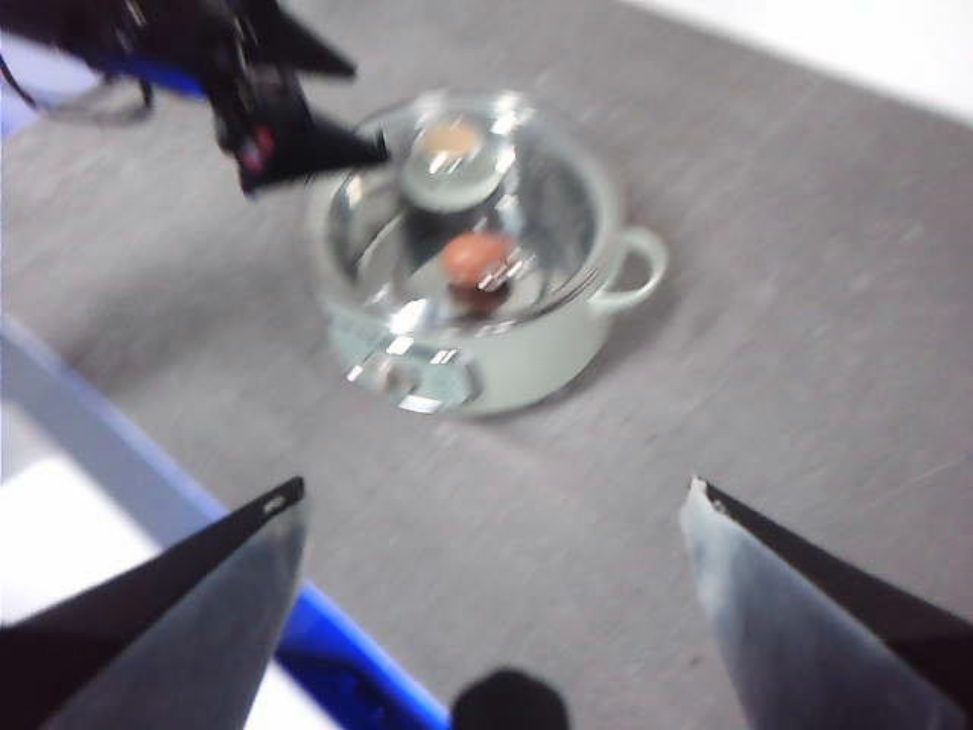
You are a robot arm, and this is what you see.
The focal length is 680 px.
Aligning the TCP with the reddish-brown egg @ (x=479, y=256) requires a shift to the left.
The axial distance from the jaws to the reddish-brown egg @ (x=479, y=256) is 16.5 inches.
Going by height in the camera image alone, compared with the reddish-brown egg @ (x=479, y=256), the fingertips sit lower.
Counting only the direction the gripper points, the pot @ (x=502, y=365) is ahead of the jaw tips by 12.9 inches.
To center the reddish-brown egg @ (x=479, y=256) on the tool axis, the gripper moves 0.5 inches left and 1.8 inches down.
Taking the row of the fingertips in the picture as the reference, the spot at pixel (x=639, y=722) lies below it.
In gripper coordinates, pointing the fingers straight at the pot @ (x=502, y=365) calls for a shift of 0.1 inches right and 4.0 inches down.
